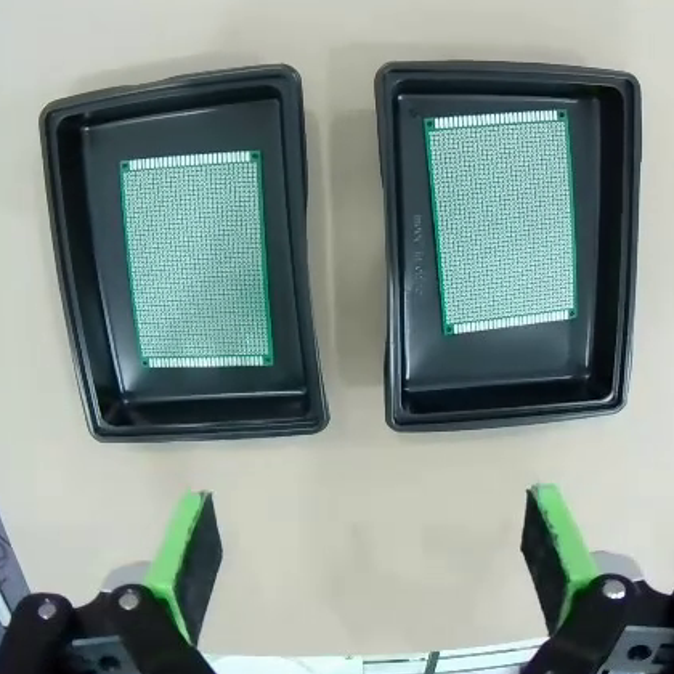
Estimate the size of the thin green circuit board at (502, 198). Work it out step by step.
Actual span ≈ 12.0 cm
Opposite edges: (495, 114), (513, 326)
Apparent span = sqrt((513 - 495)^2 + (326 - 114)^2) = 213 px
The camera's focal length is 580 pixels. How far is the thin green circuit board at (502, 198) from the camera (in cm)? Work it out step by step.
Depth = focal length * actual span / apparent span = 580 * 12.0 / 213 = 32.7 cm
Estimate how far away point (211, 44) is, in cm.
27.5
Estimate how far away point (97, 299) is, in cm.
30.3
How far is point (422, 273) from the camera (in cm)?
31.5
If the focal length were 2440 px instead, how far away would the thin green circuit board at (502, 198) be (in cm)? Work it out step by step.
Depth = focal length * actual span / apparent span = 2440 * 12.0 / 213 = 137.5 cm
